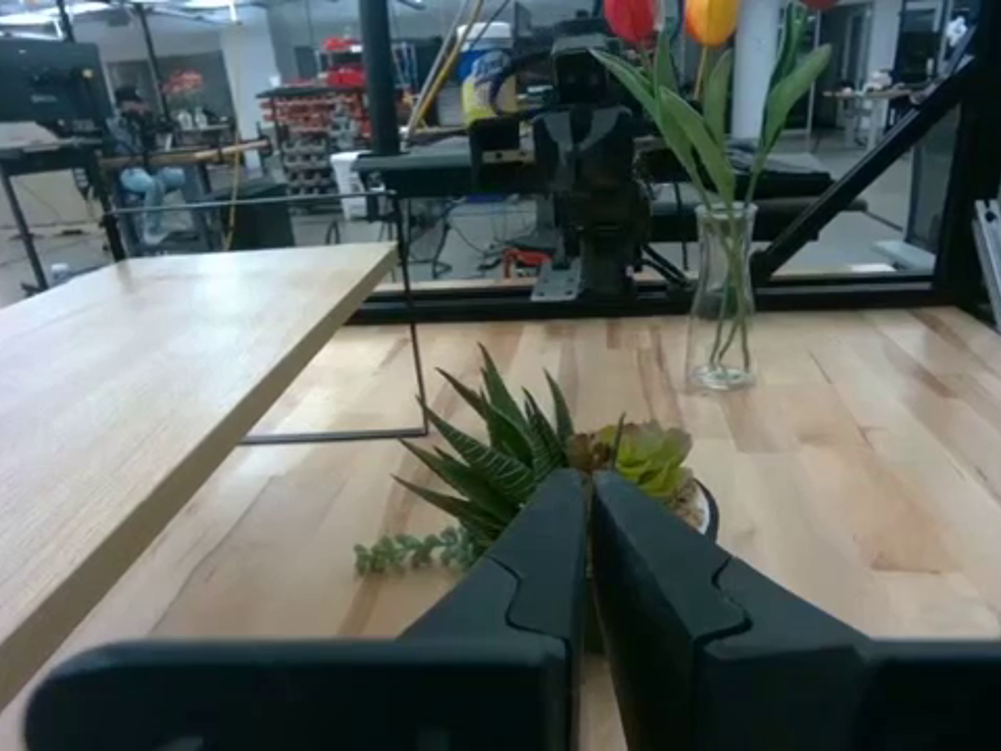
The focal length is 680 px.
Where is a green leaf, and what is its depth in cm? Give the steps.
Pixel: (678, 111)
Opposite edges: (661, 88), (733, 186)
Size in the image = sqrt((733 - 661)^2 + (186 - 88)^2) = 122 px
True size: about 9.0 cm
Distance from the camera = focal length * true size / size in the image = 680 * 9.0 / 122 = 50.2 cm
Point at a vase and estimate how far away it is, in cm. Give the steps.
Pixel: (720, 364)
Opposite edges: (721, 203), (721, 391)
Size in the image = 391 - 203 = 188 px
True size: about 15.6 cm
Distance from the camera = focal length * true size / size in the image = 680 * 15.6 / 188 = 56.4 cm
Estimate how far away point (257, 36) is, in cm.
376.1
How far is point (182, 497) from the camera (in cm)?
20.0
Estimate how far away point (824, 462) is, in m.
0.464
